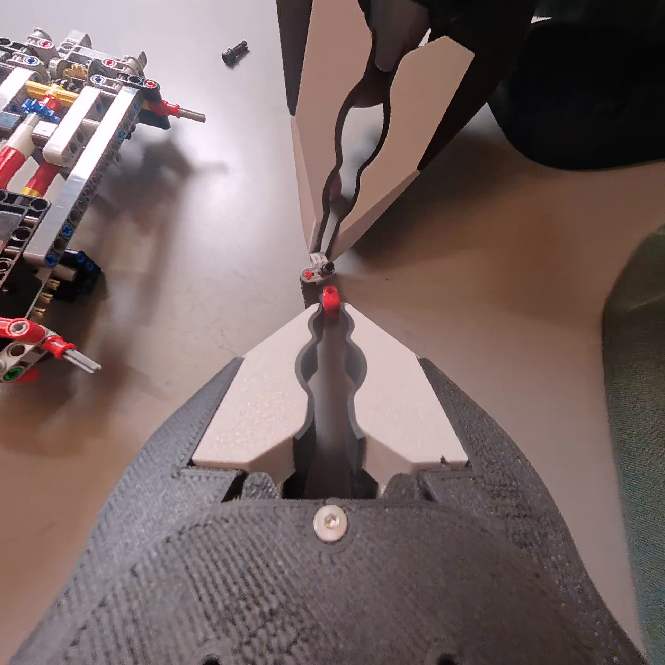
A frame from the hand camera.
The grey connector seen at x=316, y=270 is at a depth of 15.0 cm.
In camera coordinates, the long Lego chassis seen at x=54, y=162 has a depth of 13.7 cm.
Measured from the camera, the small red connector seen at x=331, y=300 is 14.3 cm away.
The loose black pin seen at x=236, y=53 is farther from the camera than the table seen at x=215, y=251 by 4.5 cm.
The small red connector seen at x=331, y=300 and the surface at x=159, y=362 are 9.9 cm apart.
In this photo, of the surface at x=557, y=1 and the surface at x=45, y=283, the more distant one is the surface at x=557, y=1.
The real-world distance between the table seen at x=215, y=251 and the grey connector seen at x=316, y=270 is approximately 6.8 cm.
